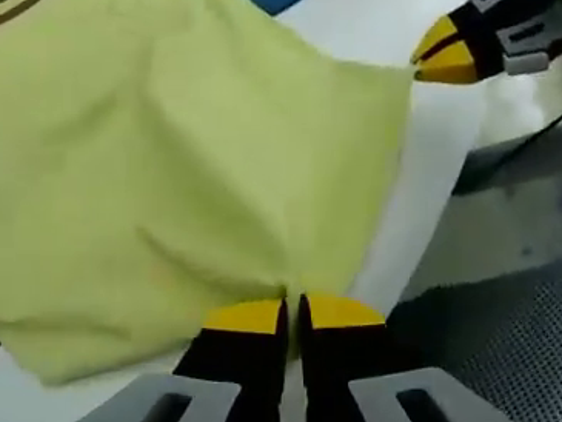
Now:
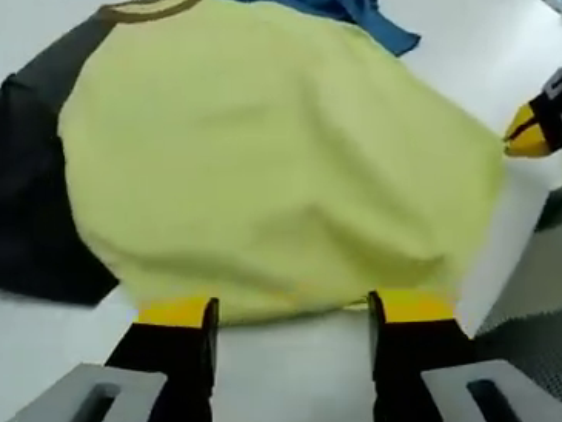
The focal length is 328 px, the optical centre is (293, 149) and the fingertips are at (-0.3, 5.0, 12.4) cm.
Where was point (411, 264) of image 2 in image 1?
[254, 280]
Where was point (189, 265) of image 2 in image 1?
[46, 320]
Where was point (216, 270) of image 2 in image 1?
[71, 321]
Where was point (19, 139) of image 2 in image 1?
out of view
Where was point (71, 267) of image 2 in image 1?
out of view
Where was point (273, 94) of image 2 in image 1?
[118, 90]
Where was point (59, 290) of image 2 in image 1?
out of view
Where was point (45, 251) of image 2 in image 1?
out of view
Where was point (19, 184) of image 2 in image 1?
out of view
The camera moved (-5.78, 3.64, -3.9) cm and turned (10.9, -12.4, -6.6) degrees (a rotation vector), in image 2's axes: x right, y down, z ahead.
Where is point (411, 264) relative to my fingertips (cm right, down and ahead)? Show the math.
Same point in image 1: (254, 280)
Lens distortion: noticeable, but triangulation still works here
With the camera's turn undone = (254, 280) rotated by (-10.9, 12.4, 6.6) degrees = (305, 356)
Disparity in x = 305 - 411 = -106 px
Pixels from centre = 305 - 293 = 12 px
Depth = (focal length · move right - pixels from centre · move ahead) / disparity = (328 · (-5.78) - 12 · (-3.9)) / (-106) = (-1895.84 - (-46.8)) / (-106) = -1849.04 / (-106) = 17.4 cm
Right of the camera ≈ 6.9 cm
Down from the camera ≈ 6.7 cm
Offset = (right, down, depth) - fingertips = (6.9, 6.7, 17.4) - (-0.3, 5.0, 12.4) = (7.2, 1.7, 5.0) cm
If I closed now, would that point be between the fingertips? no
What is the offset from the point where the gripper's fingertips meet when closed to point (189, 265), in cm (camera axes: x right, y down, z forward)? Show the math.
Same point in image 1: (46, 320)
Lens distortion: too large to triangulate
Depth by eye ≈ 16.5 cm
Right of the camera ≈ -5.7 cm
Down from the camera ≈ 6.3 cm
Offset = (right, down, depth) - fingertips = (-5.7, 6.3, 16.5) - (-0.3, 5.0, 12.4) = (-5.4, 1.3, 4.1) cm
If I closed now, would that point be between the fingertips? no
